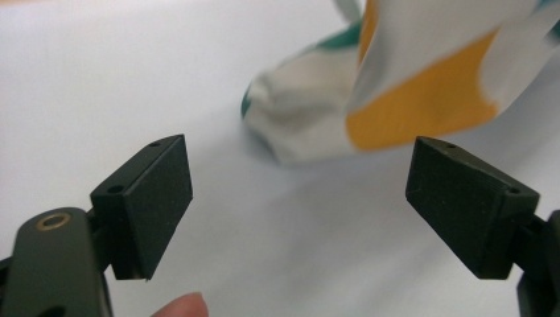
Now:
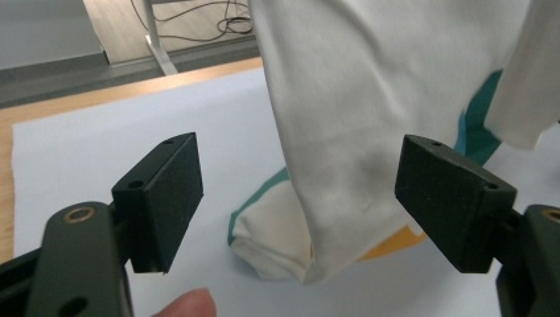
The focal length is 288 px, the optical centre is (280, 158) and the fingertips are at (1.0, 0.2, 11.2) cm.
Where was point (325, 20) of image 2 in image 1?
out of view
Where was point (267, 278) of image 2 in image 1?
[287, 160]
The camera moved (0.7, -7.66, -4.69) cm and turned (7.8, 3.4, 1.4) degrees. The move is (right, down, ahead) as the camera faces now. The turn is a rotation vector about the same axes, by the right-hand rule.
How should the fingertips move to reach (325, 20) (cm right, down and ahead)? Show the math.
Same point in image 1: out of view, so can't triangulate
Depth ≈ 13.4 cm
Right of the camera = (x - centre x) × depth / focal length = (325 - 280) × 13.4 / 288 = 2.1 cm
Down from the camera = (y - centre y) × depth / focal length = (20 - 158) × 13.4 / 288 = -6.4 cm
Offset = (right, down, depth) - fingertips = (2.1, -6.4, 13.4) - (1.0, 0.2, 11.2) = (1.1, -6.6, 2.2) cm
Would the fingertips close on that exact spot? no
